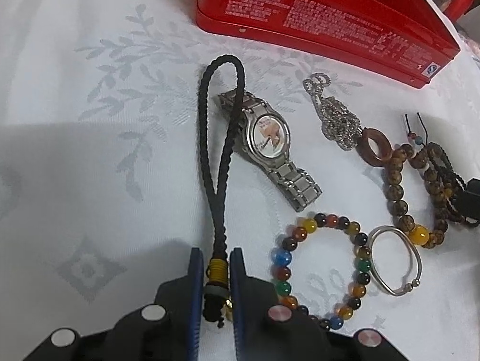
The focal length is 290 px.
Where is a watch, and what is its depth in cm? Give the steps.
Pixel: (265, 135)
Edges: (242, 111), (318, 196)
Size in pixels = √((318 − 242)² + (196 − 111)²) = 114 px
Real size ≈ 6.3 cm
Depth = focal length × real size / size in pixels = 290 × 6.3 / 114 = 16.0 cm
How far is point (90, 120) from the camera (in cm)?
14.8
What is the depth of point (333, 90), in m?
0.20
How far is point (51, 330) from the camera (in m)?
0.11
